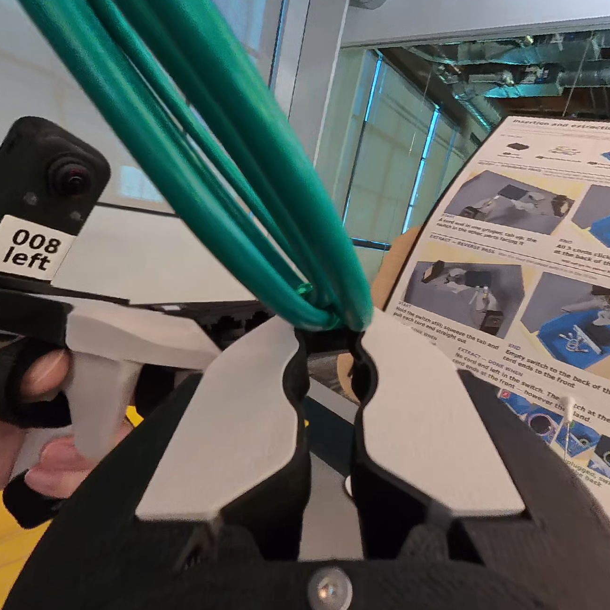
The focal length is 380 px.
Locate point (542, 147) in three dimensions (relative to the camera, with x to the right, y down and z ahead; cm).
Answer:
(29.5, -19.0, 45.4)

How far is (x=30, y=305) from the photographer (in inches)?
5.68

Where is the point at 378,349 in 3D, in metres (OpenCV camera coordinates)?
(0.021, 0.013, 0.101)

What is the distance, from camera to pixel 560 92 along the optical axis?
3.724 m

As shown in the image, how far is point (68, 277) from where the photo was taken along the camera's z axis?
272.4cm

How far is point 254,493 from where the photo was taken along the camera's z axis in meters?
0.066

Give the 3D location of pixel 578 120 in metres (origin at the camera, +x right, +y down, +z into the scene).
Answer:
(0.349, -0.229, 0.464)

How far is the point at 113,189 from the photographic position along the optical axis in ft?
9.228

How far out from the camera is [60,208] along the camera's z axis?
0.719 ft

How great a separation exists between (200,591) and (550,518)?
0.055 meters

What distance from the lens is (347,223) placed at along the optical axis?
15.676ft

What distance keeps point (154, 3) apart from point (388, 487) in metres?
0.076

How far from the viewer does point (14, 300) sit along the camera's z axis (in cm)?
14.6

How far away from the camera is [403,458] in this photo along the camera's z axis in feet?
0.229
